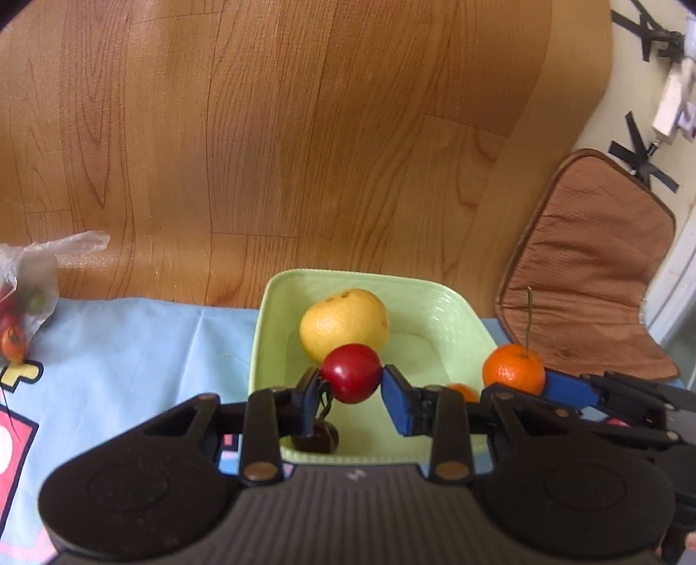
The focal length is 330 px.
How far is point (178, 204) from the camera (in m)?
0.27
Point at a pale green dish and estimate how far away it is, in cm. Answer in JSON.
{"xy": [438, 342], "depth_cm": 29.4}
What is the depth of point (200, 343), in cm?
24.4
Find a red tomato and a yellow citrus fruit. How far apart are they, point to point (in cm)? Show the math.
Red tomato: pixel (351, 367), depth ≈ 14.2 cm
Yellow citrus fruit: pixel (351, 316), depth ≈ 22.0 cm
Gap in the image plane ≈ 1.9 cm
Depth gap = 22.0 - 14.2 = 7.8 cm
Distance = √(gap in the image plane² + depth gap²) = √(1.9² + 7.8²) = 8.0 cm
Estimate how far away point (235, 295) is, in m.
0.30
